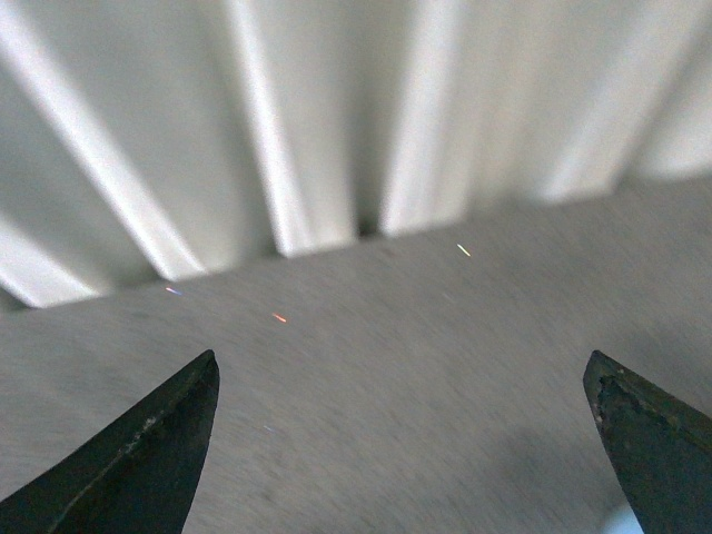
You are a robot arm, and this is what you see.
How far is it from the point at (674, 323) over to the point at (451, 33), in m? Straight line: 0.344 m.
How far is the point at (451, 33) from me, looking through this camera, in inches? I'd estimate 11.8 in.
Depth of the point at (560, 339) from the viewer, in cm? 42.4 cm or so.
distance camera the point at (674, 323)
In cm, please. Roughly 42.3 cm.
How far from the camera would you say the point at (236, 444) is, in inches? The depth is 15.4 in.
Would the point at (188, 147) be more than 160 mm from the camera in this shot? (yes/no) yes
